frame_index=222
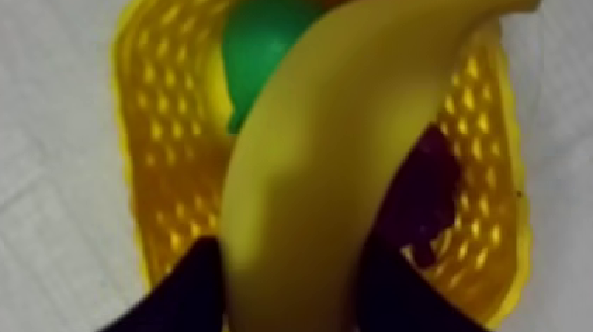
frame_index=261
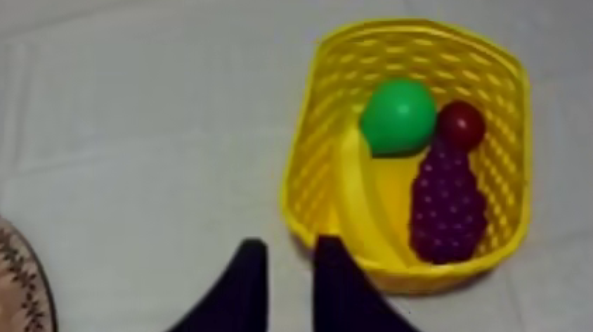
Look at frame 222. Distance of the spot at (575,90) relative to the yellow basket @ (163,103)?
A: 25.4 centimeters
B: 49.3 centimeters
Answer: A
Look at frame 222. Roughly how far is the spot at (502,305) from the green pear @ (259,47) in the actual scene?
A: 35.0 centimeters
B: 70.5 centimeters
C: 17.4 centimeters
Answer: C
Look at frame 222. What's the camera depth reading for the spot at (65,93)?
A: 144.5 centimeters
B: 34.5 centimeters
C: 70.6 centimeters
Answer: B
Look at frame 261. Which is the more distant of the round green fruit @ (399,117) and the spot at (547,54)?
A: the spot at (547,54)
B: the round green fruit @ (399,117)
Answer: A
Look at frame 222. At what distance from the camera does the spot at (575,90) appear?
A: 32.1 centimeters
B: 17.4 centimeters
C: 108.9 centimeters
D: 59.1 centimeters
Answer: A
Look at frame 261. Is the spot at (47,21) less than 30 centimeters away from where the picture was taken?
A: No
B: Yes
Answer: A
